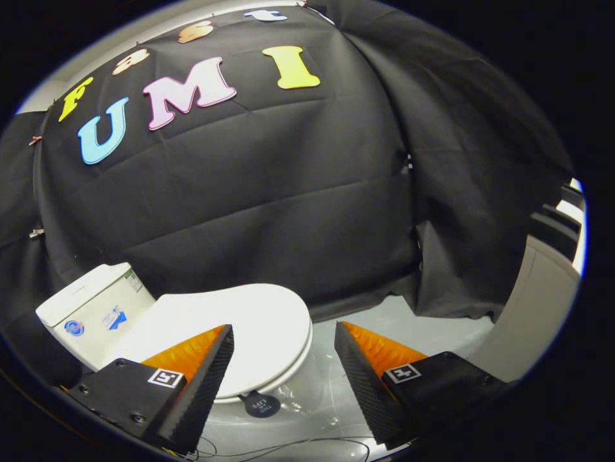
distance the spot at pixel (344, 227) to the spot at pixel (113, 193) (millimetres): 940
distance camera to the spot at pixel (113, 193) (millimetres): 556
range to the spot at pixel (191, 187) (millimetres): 632
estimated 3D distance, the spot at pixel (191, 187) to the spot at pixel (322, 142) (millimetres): 489
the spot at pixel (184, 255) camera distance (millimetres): 684
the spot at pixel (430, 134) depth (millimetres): 579
